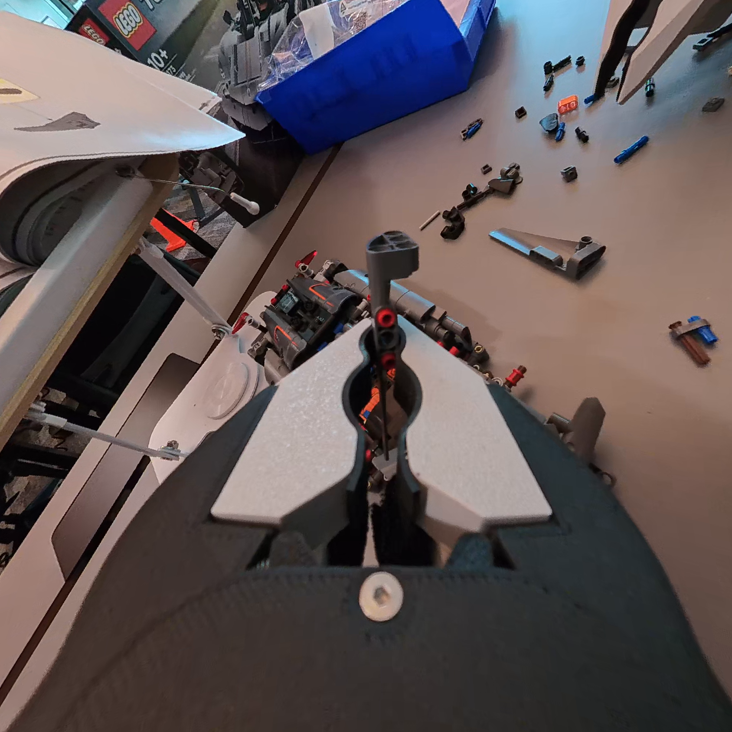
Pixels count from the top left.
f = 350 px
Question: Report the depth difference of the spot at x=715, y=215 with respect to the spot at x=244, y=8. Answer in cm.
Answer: -27.6

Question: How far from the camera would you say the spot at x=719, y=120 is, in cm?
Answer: 21.0

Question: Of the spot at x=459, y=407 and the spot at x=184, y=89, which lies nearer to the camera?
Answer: spot at x=459, y=407

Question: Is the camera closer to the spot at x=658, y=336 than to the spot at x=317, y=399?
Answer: no

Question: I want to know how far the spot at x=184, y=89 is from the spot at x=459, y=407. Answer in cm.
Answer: 40.6

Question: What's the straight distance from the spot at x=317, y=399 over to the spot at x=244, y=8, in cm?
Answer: 63.4

